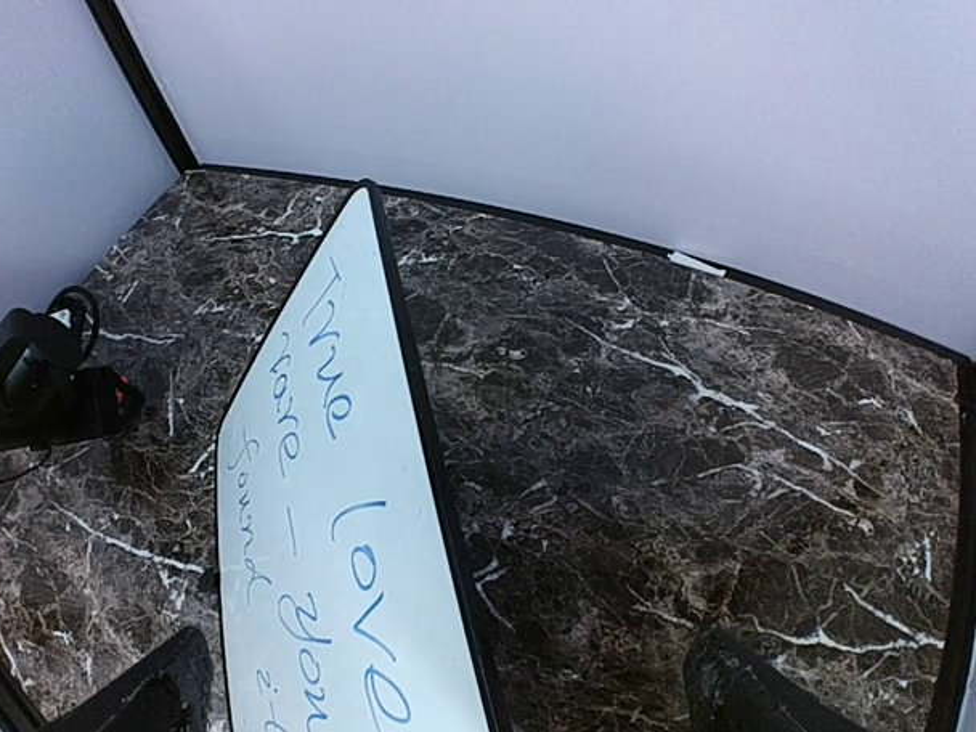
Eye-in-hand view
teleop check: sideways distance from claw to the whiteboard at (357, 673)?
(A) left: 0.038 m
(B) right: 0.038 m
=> (A) left: 0.038 m
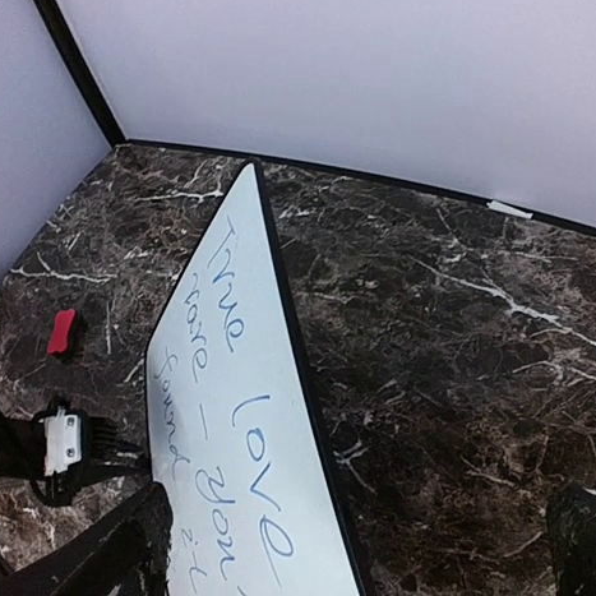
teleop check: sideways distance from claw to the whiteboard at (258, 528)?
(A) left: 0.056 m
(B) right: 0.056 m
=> (A) left: 0.056 m
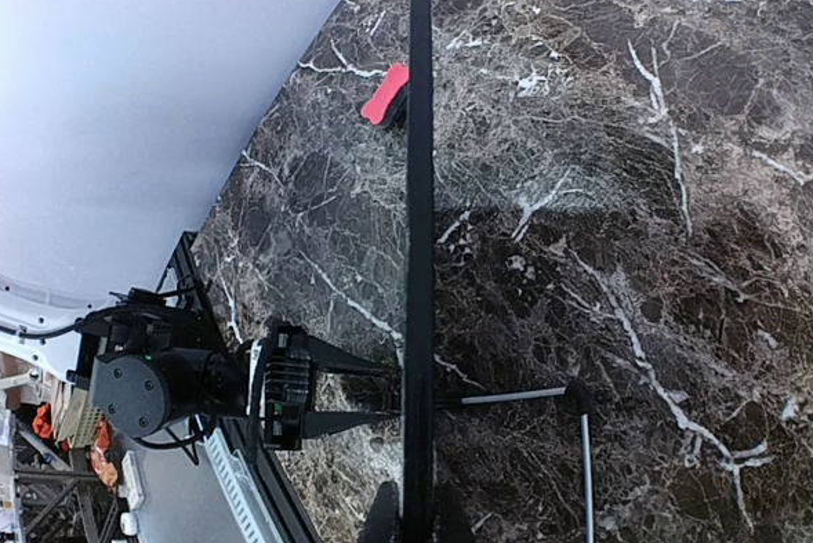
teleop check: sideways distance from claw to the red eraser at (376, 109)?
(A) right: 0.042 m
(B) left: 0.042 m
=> (B) left: 0.042 m
